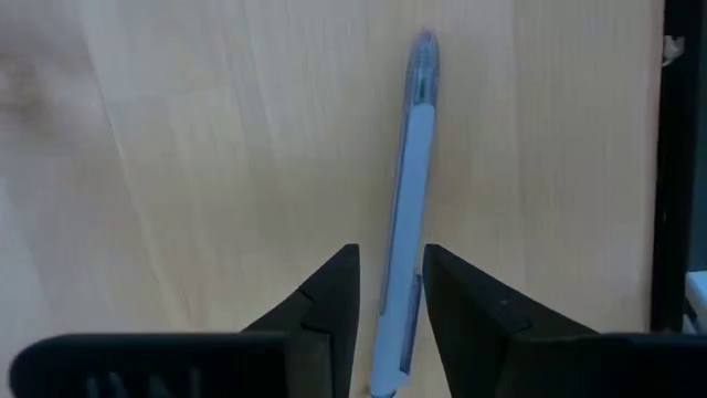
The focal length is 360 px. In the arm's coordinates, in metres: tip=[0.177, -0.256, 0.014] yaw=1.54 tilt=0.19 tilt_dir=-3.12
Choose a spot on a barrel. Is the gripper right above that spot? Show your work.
Barrel: pixel (400, 304)
Where the gripper would land: (384, 241)
Gap right in the picture: about 0.007 m
Gap up in the picture: about -0.025 m
Picture right, in the arm's axes = (cos(yaw), sin(yaw)) = (cos(1.54), sin(1.54)) = (0.031, 1.000)
Picture up, in the arm's axes = (-sin(yaw), cos(yaw)) = (-1.000, 0.031)
Move = gap right * picture right + gap up * picture up = 0.007 * (0.031, 1.000) + (-0.025) * (-1.000, 0.031) = (0.025, 0.006) m
Target = tip + move = (0.177, -0.256) + (0.025, 0.006) = (0.202, -0.250) m
Distance to move = sqrt(0.025^2 + 0.006^2) = 0.026 m
Lined up (within 0.02 m)? 0.026 >= 0.02, so no
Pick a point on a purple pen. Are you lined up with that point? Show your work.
Purple pen: pixel (419, 133)
Where the gripper would land: (384, 241)
Gap right in the picture: about 0.011 m
Gap up in the picture: about 0.039 m
Picture right, in the arm's axes = (cos(yaw), sin(yaw)) = (cos(1.54), sin(1.54)) = (0.031, 1.000)
Picture up, in the arm's axes = (-sin(yaw), cos(yaw)) = (-1.000, 0.031)
Move = gap right * picture right + gap up * picture up = 0.011 * (0.031, 1.000) + 0.039 * (-1.000, 0.031) = (-0.039, 0.012) m
Target = tip + move = (0.177, -0.256) + (-0.039, 0.012) = (0.138, -0.244) m
Distance to move = sqrt((-0.039)^2 + 0.012^2) = 0.041 m
Lined up (within 0.02 m)? 0.041 >= 0.02, so no
